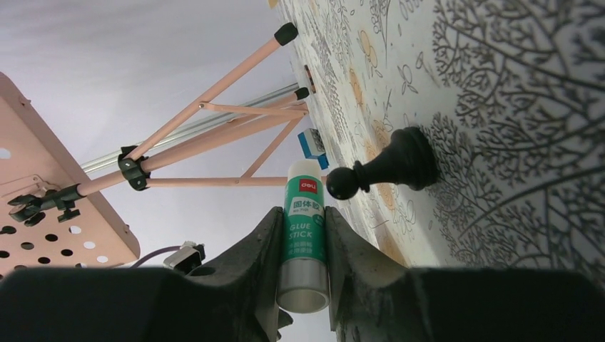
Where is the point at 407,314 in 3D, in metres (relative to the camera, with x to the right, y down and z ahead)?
(0.013, 0.018, 0.038)

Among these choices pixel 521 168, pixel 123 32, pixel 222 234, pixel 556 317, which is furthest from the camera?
pixel 222 234

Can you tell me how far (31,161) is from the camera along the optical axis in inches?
19.06

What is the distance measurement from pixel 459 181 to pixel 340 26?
0.102m

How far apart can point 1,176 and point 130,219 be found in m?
0.576

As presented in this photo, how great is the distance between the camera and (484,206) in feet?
0.241

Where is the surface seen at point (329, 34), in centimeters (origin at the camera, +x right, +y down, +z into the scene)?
(1.4, -8.5, 18.5)

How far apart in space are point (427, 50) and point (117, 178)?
510 millimetres

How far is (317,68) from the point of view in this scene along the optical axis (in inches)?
12.02

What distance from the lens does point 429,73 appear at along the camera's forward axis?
0.254 feet

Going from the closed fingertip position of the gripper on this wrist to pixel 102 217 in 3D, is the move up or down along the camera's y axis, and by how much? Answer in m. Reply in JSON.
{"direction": "down", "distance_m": 0.061}

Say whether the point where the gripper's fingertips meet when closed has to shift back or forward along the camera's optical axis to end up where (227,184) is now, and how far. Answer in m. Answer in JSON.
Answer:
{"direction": "forward", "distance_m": 0.302}

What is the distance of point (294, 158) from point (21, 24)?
2.427 feet

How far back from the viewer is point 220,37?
76.3 centimetres

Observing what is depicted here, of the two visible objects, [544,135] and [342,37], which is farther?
[342,37]

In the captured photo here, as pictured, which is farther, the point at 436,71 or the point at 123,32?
the point at 123,32

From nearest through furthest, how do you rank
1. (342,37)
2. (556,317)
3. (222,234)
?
(556,317) → (342,37) → (222,234)

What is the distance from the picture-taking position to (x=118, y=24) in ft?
2.304

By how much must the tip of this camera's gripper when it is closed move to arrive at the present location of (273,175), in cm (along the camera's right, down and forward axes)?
(-10.5, -1.5, 88.2)

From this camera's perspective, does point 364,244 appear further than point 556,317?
Yes

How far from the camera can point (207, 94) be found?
0.403 metres

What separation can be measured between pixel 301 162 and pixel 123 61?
2.655ft

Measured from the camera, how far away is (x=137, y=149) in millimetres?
446

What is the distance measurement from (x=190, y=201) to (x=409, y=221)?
985 millimetres

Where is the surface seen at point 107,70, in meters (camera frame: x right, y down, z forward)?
(-0.504, -0.264, 0.778)

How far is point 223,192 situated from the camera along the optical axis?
1032 millimetres

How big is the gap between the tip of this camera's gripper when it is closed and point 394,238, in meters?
0.089
